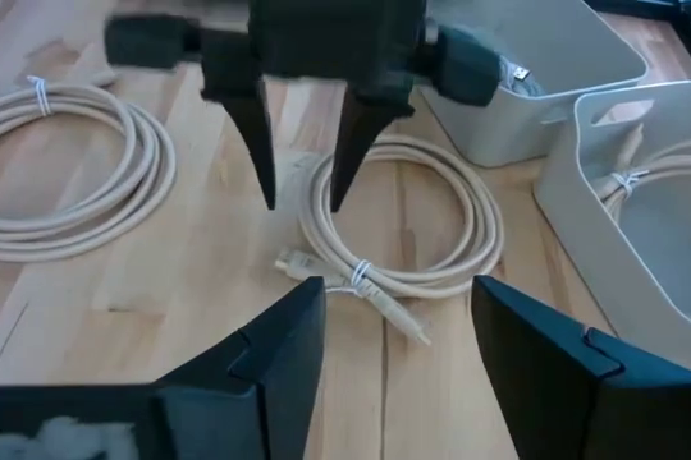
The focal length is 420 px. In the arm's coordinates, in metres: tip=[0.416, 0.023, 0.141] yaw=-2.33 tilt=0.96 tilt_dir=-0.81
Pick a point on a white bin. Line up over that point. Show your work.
White bin: at (687, 261)
Going straight down, the gripper lands at: (366, 411)
Gap right in the picture ≈ 0.242 m
Gap up in the picture ≈ 0.111 m
Picture right, in the arm's axes = (cos(yaw), sin(yaw)) = (cos(-2.33), sin(-2.33)) = (-0.688, -0.725)
Picture up, in the arm's axes = (-sin(yaw), cos(yaw)) = (0.725, -0.688)
Move = gap right × picture right + gap up × picture up = 0.242 × (-0.688, -0.725) + 0.111 × (0.725, -0.688) = (-0.086, -0.252) m
Target = tip + move = (0.416, 0.023) + (-0.086, -0.252) = (0.330, -0.229) m
Length of the move = √((-0.086)² + (-0.252)²) = 0.266 m
Already lined up (within 0.02 m)? 0.266 ≥ 0.02, so no
